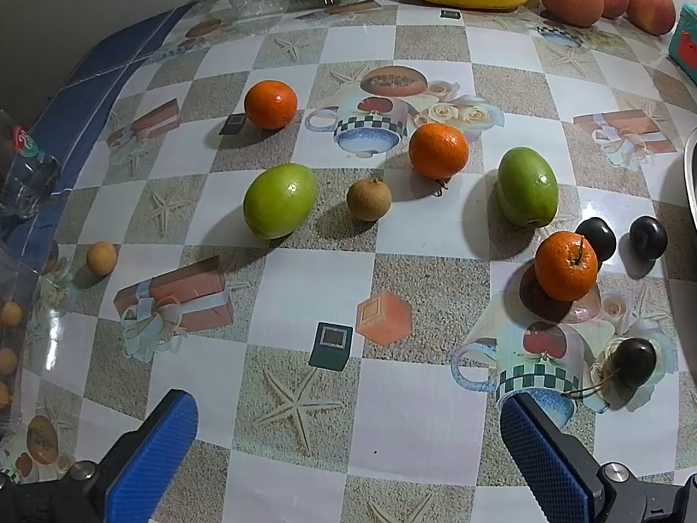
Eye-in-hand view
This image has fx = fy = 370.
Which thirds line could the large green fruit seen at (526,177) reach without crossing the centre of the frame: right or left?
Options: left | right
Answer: right
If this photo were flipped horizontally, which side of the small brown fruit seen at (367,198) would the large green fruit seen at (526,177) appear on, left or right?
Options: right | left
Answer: left
